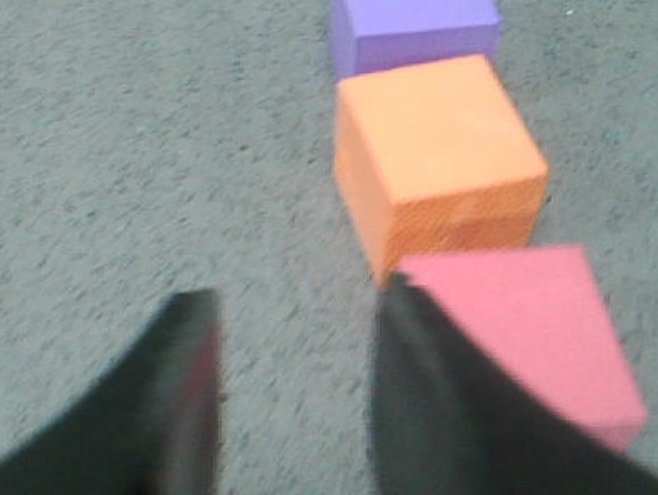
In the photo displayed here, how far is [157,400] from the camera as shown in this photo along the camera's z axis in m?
0.085

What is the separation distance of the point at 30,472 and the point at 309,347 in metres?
0.240

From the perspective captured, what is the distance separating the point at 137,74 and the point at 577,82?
0.700 ft

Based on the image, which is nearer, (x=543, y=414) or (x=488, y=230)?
(x=543, y=414)

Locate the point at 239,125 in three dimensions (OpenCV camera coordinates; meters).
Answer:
(-0.042, -0.056, 0.373)

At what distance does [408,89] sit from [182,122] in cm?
12.0

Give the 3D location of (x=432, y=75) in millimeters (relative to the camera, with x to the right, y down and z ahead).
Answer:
(40, -66, 309)

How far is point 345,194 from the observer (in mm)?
341

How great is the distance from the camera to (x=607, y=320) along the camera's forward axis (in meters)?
0.252

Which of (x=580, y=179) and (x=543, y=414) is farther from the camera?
(x=580, y=179)

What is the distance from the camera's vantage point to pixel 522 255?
0.868ft

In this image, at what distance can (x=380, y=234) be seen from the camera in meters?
0.302

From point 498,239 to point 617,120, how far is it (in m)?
0.112

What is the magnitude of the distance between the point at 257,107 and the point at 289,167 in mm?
40

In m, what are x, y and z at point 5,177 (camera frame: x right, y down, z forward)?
(-0.142, -0.030, 0.353)

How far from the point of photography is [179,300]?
11.3 cm

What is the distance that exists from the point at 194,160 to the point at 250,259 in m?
0.059

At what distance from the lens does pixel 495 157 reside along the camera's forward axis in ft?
0.939

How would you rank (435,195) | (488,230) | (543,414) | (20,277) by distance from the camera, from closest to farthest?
(543,414)
(435,195)
(488,230)
(20,277)

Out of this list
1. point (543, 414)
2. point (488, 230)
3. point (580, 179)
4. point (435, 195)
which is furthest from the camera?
point (580, 179)

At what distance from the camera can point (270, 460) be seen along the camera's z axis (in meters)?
0.287

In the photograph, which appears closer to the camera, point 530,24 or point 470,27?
point 470,27

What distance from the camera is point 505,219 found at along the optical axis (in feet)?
0.981
